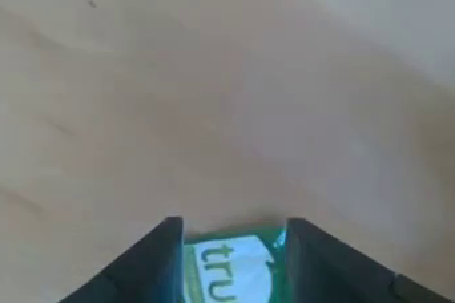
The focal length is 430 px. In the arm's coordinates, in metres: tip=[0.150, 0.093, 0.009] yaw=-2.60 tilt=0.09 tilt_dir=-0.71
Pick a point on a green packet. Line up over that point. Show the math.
Green packet: pixel (232, 302)
Where the gripper would land: (237, 205)
Offset right in the image ~ -0.002 m
Offset up in the image ~ -0.032 m
Image right, in the arm's axes = (cos(yaw), sin(yaw)) = (cos(-2.60), sin(-2.60)) = (-0.857, -0.516)
Image up, in the arm's axes = (-sin(yaw), cos(yaw)) = (0.516, -0.857)
Move = offset right * image right + offset up * image up = -0.002 * (-0.857, -0.516) + (-0.032) * (0.516, -0.857) = (-0.015, 0.028) m
Target = tip + move = (0.150, 0.093) + (-0.015, 0.028) = (0.135, 0.121) m
Distance to move = sqrt((-0.015)**2 + 0.028**2) = 0.032 m
Lined up before moving (within 0.02 m)? 0.032 >= 0.02, so no
